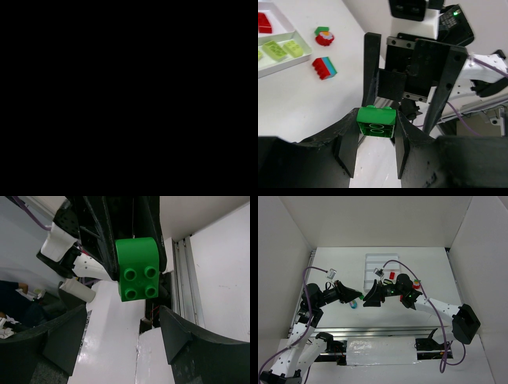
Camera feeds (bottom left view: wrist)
L/R of the lego near x=137, y=269 w.r.t. gripper: Right.
